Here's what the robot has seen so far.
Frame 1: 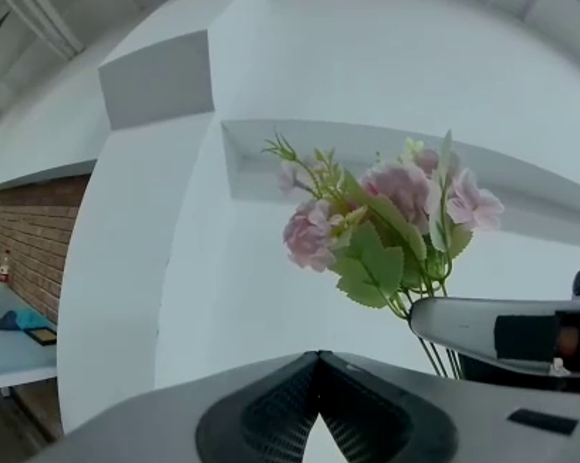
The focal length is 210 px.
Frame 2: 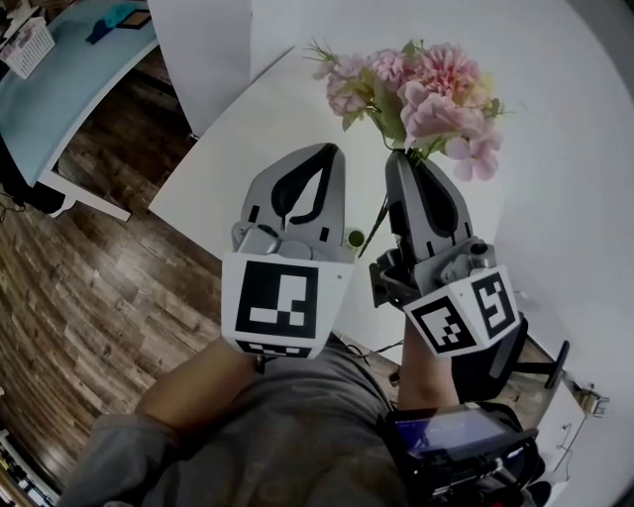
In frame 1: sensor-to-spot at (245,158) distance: 0.651 m
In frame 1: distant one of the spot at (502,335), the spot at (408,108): the spot at (408,108)
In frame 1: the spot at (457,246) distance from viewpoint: 0.116 m
